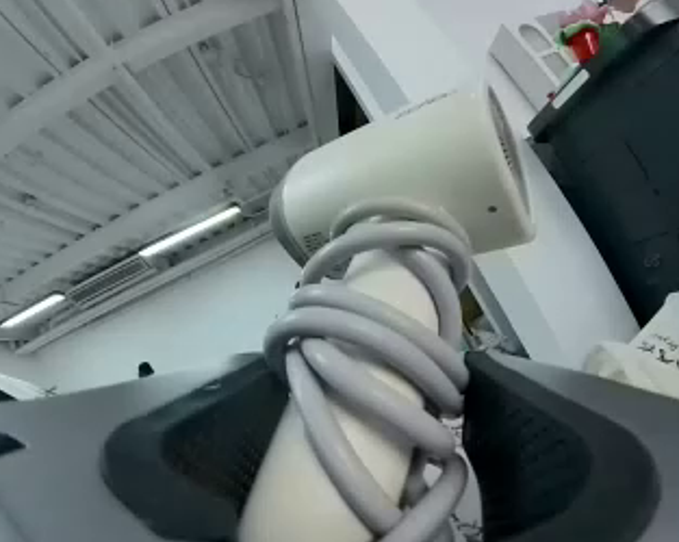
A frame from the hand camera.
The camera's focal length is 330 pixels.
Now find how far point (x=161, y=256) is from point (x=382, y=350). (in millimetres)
4654 millimetres
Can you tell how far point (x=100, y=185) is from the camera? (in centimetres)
255.4 centimetres
